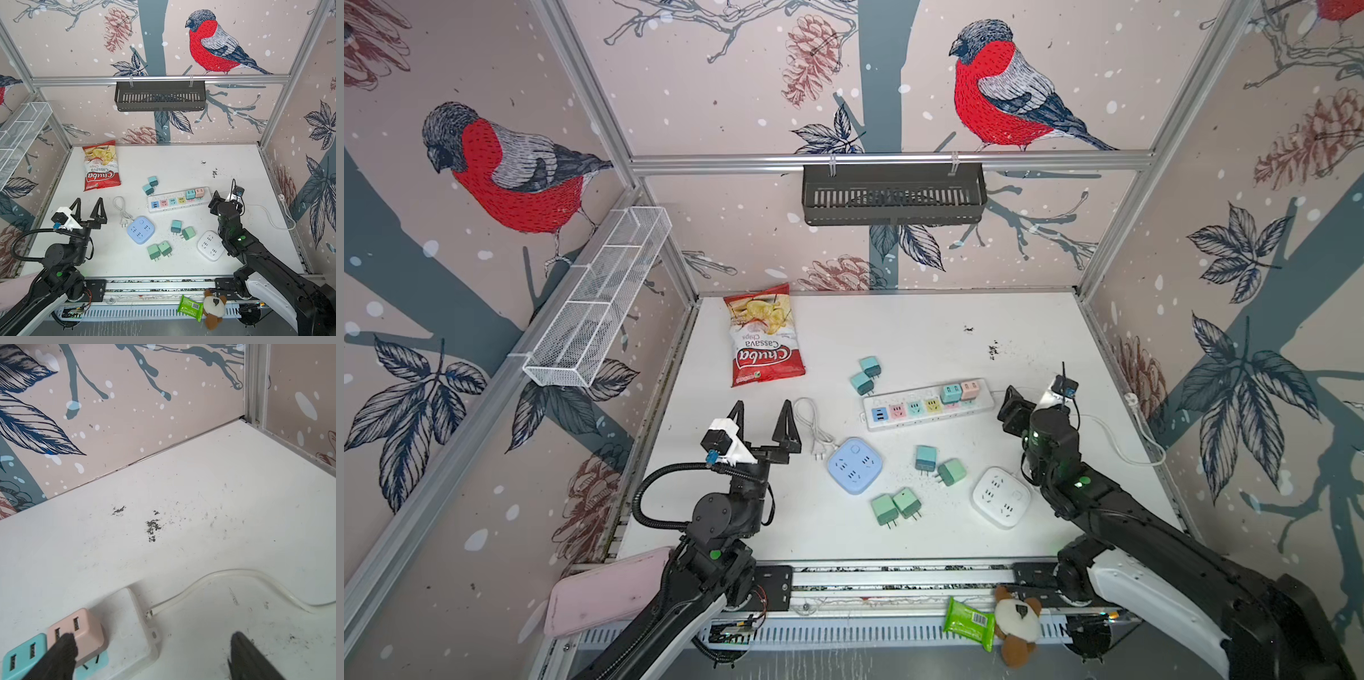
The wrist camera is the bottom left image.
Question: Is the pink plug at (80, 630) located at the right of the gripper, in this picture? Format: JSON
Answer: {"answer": false}

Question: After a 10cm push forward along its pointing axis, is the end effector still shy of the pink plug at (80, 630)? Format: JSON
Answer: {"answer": false}

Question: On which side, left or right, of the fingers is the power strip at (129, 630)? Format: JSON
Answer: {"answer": "left"}

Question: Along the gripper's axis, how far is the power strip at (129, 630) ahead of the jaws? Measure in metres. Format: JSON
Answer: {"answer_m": 0.089}

